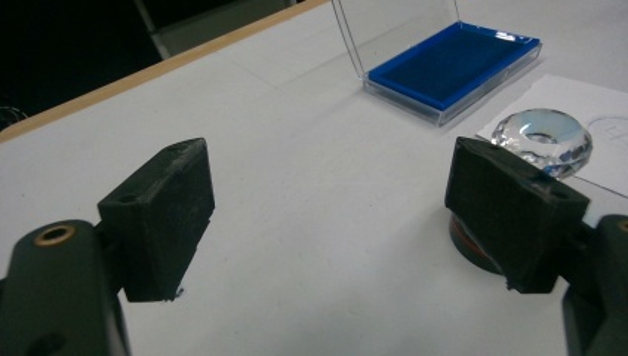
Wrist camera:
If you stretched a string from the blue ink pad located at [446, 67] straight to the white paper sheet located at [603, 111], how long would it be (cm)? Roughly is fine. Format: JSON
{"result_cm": 12}
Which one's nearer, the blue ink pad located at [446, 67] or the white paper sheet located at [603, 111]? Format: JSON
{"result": "white paper sheet"}
